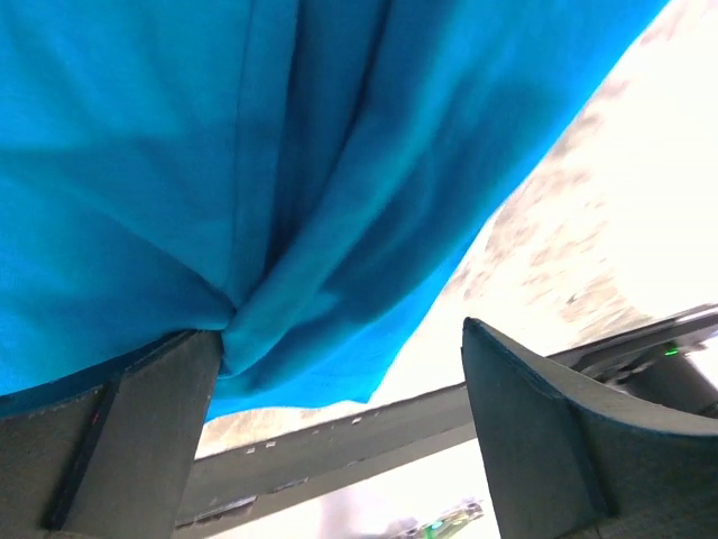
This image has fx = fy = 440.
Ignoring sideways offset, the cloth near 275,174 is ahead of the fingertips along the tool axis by 11 millimetres.
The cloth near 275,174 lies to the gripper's left.
